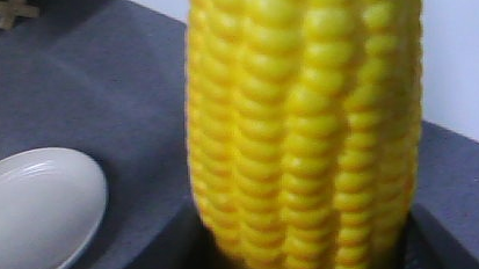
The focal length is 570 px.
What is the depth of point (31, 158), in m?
0.699
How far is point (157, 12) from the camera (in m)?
0.934
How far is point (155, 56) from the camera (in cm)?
84.7
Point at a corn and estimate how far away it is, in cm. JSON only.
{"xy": [303, 70], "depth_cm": 7.8}
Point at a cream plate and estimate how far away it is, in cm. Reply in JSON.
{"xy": [20, 223], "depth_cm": 65.0}
